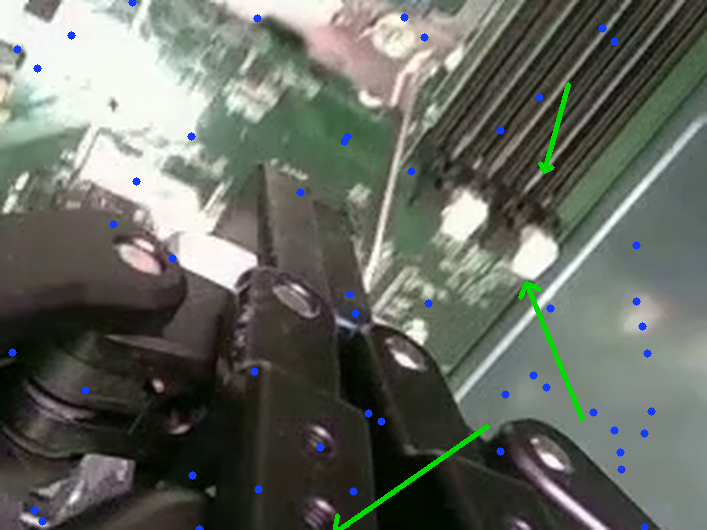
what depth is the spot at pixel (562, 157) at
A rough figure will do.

25 centimeters

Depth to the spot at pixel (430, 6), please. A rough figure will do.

23 centimeters

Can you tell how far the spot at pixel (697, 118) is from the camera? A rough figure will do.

25 centimeters

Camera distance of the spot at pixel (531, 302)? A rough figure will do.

27 centimeters

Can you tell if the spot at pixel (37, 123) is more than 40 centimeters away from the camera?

No

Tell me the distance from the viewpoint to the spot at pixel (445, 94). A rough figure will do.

24 centimeters

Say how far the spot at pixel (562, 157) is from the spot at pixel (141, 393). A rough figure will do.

16 centimeters

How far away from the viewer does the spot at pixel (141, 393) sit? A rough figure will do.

11 centimeters

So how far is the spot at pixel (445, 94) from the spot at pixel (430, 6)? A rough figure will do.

2 centimeters

